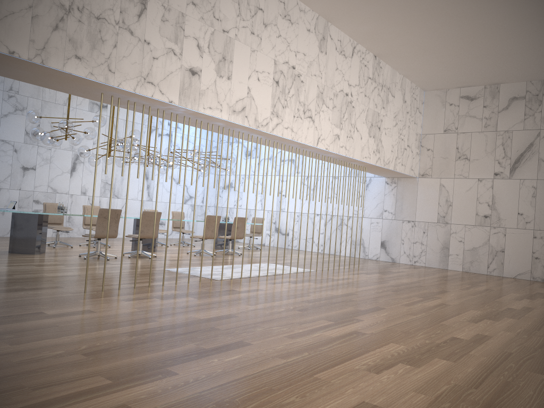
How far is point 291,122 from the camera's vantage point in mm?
8476

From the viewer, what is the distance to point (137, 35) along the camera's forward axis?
581cm

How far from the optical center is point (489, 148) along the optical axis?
40.7 feet

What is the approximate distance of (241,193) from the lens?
17.6 m

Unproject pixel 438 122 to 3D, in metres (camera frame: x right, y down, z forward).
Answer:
(4.69, -2.28, 13.25)

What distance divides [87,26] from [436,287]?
719 centimetres

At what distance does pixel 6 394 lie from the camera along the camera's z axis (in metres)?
2.66

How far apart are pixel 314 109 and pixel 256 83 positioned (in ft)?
5.75

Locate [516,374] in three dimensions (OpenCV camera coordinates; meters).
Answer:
(1.96, 1.37, 3.78)

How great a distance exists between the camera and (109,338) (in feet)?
12.8

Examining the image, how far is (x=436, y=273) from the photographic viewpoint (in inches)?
450

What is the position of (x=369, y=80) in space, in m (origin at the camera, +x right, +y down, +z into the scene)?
(2.23, -2.83, 10.80)

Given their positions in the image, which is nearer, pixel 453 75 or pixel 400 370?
pixel 400 370

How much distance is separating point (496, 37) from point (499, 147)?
3.68 meters

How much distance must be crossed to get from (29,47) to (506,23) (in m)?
8.08

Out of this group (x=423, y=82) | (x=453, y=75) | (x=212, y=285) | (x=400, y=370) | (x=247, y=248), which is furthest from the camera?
(x=247, y=248)

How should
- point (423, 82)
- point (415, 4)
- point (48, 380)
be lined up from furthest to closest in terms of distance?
point (423, 82)
point (415, 4)
point (48, 380)

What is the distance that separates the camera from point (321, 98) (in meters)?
9.22

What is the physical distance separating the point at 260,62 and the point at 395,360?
5374 millimetres

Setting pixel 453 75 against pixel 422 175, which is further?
pixel 422 175

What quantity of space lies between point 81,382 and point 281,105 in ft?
20.2

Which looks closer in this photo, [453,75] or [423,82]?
[453,75]

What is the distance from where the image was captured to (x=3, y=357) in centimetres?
325
